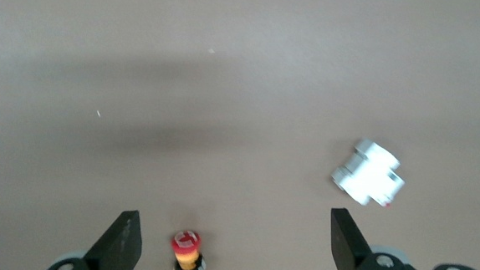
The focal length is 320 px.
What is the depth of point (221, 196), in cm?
44.4
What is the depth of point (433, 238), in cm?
47.9
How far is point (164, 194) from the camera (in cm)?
43.7
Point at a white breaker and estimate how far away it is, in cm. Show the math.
Position in the image: (367, 177)
Opposite edges: (353, 198), (389, 152)
Size in pixels = √((389 − 353)² + (198 − 152)²) = 58 px
Physical size ≈ 7.7 cm
Depth = focal length × physical size ÷ size in pixels = 320 × 7.7 ÷ 58 = 42.5 cm
